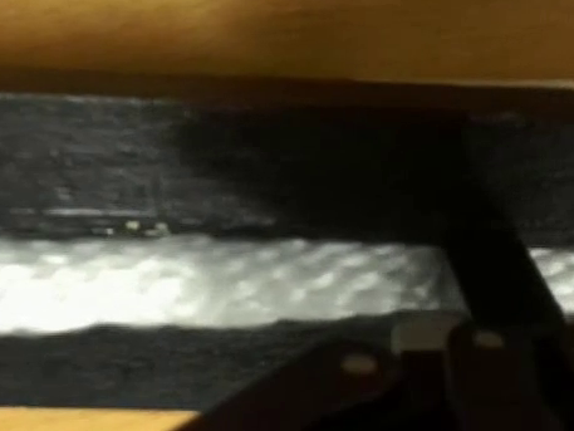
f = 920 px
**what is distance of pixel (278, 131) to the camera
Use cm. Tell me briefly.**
Pixel (278, 131) is at a depth of 15.6 centimeters.

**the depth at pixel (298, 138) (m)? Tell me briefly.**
Pixel (298, 138) is at a depth of 0.157 meters.

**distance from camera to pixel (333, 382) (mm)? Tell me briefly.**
The depth of pixel (333, 382) is 115 millimeters.

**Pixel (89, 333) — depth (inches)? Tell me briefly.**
The z-distance from the camera to pixel (89, 333) is 7.0 inches.

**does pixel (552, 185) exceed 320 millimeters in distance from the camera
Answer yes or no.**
No

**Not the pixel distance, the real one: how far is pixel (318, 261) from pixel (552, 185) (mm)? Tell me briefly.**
Taking depth into account, pixel (318, 261) and pixel (552, 185) are 44 millimeters apart.

